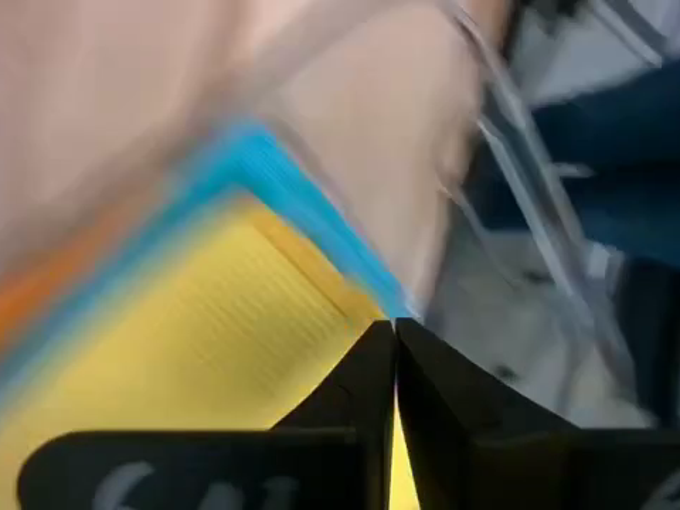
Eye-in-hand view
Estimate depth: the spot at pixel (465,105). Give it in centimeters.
Around 24.5 cm.
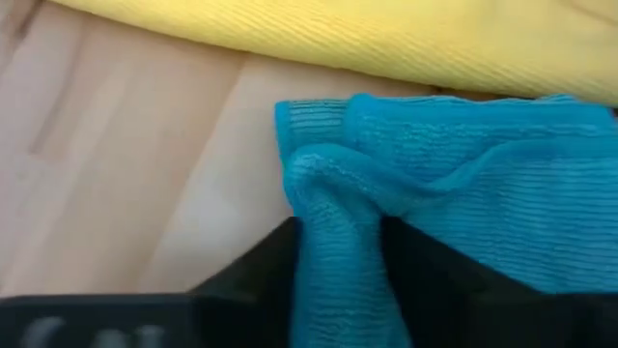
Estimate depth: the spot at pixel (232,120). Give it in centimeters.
Around 10.2 cm.
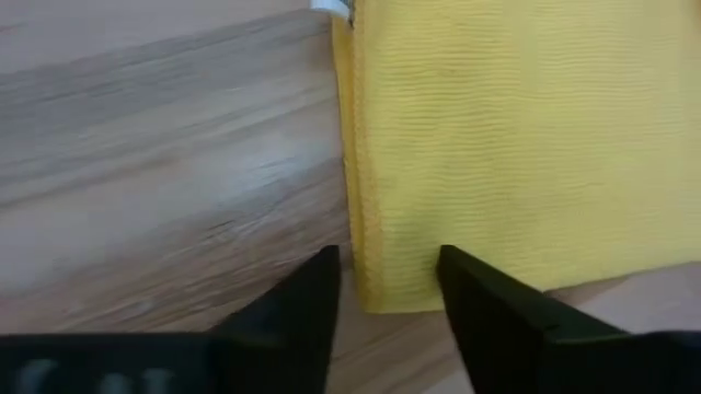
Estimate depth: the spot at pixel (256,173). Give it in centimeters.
Around 9.9 cm.
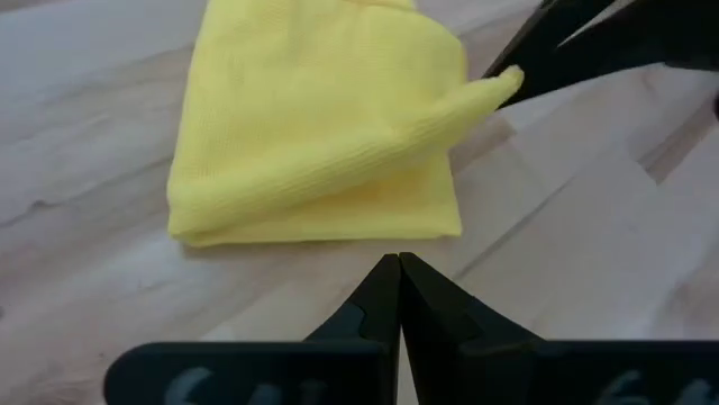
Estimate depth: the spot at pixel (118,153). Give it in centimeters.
Around 15.5 cm.
